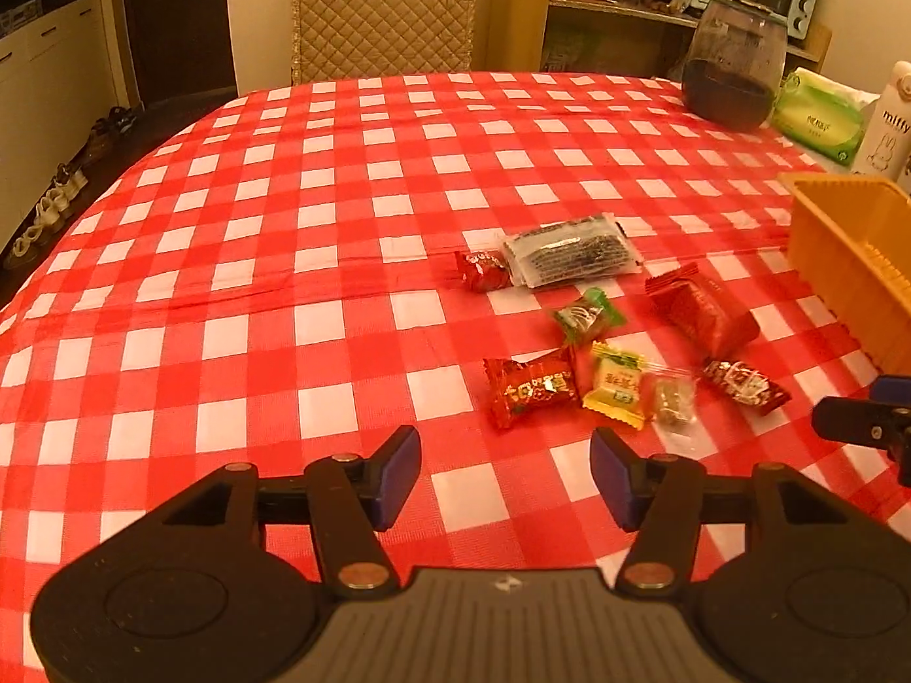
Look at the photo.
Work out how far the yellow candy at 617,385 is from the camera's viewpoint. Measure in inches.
Roughly 8.9 inches
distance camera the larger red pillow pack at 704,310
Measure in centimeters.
Roughly 25.2 centimeters
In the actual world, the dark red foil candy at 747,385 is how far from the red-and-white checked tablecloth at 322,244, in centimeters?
Roughly 26.1 centimeters
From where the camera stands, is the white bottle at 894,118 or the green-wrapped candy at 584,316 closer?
The green-wrapped candy
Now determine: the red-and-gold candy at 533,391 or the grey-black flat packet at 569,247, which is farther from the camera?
The grey-black flat packet
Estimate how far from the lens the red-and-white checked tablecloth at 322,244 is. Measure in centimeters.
Roughly 29.2 centimeters
